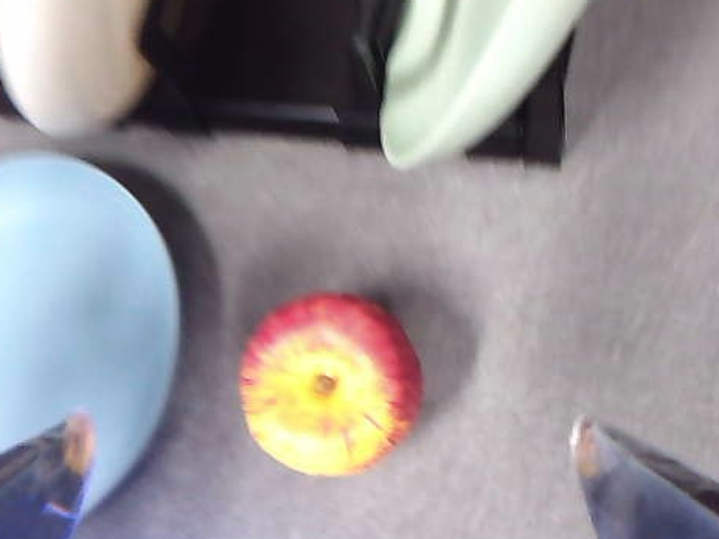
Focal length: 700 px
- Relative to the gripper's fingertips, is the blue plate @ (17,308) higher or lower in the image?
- In the image, the blue plate @ (17,308) appears higher than the gripper's fingertips.
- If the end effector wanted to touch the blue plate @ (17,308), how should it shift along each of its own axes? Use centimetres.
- Move the gripper 17.1 centimetres to the left, 6.8 centimetres down and 23.4 centimetres forward.
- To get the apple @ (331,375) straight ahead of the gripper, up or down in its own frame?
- To aim directly at the apple @ (331,375), the end effector must shift, in its own frame, down.
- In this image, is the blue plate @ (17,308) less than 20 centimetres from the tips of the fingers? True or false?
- false
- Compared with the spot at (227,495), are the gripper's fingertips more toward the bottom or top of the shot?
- The gripper's fingertips are closer to the top edge than the spot at (227,495).
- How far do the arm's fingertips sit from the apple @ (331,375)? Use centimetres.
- The apple @ (331,375) is 12.7 centimetres away.
